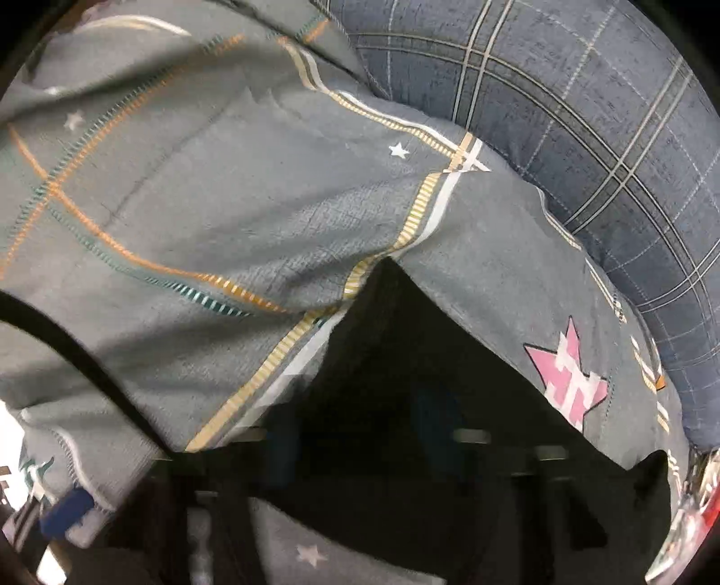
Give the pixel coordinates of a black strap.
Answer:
(67, 346)

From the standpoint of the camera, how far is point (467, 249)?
0.18 m

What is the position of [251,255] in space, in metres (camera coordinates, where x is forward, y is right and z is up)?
(0.136, -0.055, 0.028)

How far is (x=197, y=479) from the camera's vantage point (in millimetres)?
60

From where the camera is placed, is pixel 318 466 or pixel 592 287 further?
pixel 592 287

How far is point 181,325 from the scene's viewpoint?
0.13m

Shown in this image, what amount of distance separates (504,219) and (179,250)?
9.44 inches

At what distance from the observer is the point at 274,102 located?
0.18 metres

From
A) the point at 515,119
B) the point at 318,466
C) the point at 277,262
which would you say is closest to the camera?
the point at 318,466

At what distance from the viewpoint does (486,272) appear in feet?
0.57

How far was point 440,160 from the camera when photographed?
0.20 m

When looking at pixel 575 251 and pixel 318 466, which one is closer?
pixel 318 466

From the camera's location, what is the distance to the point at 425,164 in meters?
0.20

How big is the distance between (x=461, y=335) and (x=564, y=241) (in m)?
0.18

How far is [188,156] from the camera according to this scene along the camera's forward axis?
0.15 meters

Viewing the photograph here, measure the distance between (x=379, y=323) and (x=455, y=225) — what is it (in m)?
0.09

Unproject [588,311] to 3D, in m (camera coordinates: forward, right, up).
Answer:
(0.189, 0.217, -0.002)

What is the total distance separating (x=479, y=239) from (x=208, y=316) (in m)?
0.18
